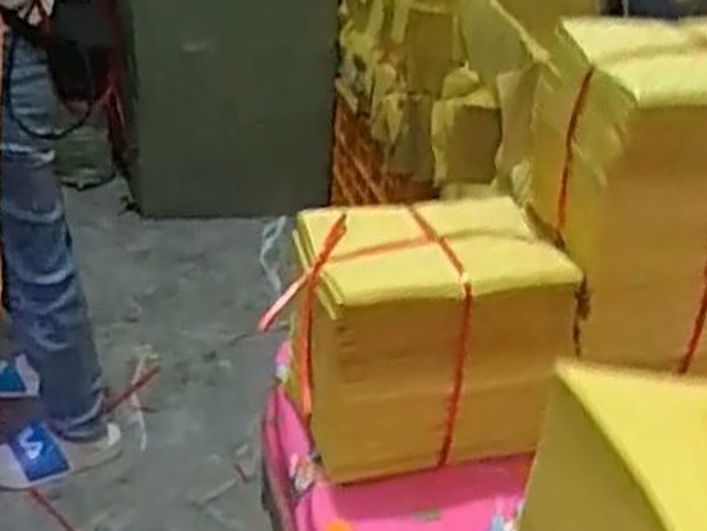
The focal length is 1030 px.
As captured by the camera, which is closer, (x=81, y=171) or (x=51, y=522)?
(x=51, y=522)

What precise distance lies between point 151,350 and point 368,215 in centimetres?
143.5

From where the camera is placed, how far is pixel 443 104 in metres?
1.73

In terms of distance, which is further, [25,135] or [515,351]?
[25,135]

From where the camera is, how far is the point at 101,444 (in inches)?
69.97

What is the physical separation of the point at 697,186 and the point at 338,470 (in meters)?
0.28

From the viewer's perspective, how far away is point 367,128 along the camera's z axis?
196.2 cm

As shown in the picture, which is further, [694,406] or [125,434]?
[125,434]

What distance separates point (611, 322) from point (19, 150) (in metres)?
1.02

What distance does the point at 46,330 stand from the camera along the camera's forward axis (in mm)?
1704

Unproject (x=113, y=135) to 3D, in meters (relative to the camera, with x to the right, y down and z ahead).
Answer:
(-0.445, -0.242, 1.893)

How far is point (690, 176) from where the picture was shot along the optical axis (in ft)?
2.03

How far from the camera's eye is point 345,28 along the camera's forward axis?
2159 millimetres

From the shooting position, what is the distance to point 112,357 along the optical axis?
6.820 ft

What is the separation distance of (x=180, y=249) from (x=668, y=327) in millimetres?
1780

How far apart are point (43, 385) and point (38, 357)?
80mm

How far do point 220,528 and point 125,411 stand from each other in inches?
13.12

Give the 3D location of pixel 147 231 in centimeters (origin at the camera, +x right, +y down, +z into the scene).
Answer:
(-49.7, -8.2, 245.3)

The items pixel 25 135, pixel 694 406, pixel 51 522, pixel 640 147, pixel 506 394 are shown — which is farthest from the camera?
pixel 51 522

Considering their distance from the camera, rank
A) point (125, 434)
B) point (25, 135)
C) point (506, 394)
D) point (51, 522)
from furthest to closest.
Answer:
point (125, 434) → point (51, 522) → point (25, 135) → point (506, 394)

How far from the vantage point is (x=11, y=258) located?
161.3 centimetres

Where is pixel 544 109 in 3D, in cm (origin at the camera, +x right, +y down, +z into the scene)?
(12.3, -10.1, 67.0)

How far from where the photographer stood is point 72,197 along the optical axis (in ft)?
8.66
